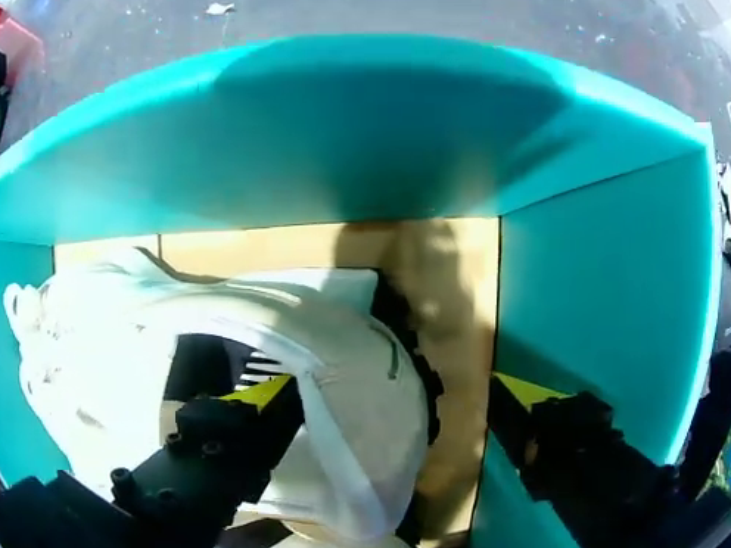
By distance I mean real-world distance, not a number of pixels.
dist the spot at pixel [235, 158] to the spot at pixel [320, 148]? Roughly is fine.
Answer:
Around 0.02 meters
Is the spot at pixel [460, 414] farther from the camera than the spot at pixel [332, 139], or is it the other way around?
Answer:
The spot at pixel [460, 414]
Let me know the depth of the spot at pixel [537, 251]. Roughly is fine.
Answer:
Around 0.13 meters
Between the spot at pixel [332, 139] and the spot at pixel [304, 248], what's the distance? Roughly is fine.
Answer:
Around 0.11 meters
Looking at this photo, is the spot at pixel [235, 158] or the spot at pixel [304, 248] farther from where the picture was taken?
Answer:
The spot at pixel [304, 248]
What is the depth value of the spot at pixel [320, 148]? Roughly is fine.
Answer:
Around 0.07 meters
